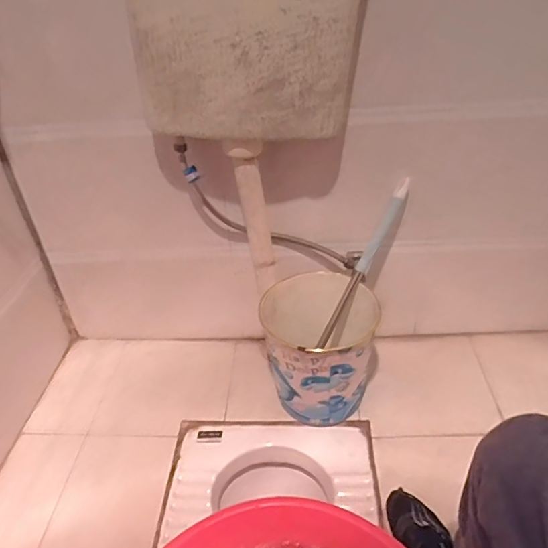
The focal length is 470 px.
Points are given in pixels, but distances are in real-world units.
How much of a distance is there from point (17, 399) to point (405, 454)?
896 millimetres

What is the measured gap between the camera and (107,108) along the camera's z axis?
95.9cm

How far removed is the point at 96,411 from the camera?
3.717ft

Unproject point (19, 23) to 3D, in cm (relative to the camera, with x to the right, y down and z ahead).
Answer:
(-47.6, -46.7, 87.4)

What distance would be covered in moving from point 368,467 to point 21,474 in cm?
73.7

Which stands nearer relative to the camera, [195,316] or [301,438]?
[301,438]

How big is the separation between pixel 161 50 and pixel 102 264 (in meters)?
0.597

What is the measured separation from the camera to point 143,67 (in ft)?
2.639

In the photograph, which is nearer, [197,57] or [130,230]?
[197,57]

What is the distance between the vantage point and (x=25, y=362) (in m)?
1.141

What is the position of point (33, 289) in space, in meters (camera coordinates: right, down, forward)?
(-0.600, 0.038, 1.170)

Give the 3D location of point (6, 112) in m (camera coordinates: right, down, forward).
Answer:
(-0.553, -0.333, 0.967)

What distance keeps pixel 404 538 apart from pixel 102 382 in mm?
802

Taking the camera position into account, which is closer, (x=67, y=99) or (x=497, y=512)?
(x=497, y=512)

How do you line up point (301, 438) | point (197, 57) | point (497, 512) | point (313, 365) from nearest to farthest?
point (497, 512) → point (197, 57) → point (313, 365) → point (301, 438)

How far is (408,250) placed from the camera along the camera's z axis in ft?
3.817

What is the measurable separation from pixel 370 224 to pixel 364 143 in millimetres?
213

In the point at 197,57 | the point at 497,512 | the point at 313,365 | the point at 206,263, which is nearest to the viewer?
the point at 497,512

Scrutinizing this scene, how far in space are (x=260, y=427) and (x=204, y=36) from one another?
807 mm

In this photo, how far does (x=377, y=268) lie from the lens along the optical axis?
1209 millimetres

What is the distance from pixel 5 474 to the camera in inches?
39.43

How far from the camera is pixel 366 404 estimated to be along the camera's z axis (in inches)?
43.31

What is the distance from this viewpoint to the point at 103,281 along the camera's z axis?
4.010 ft
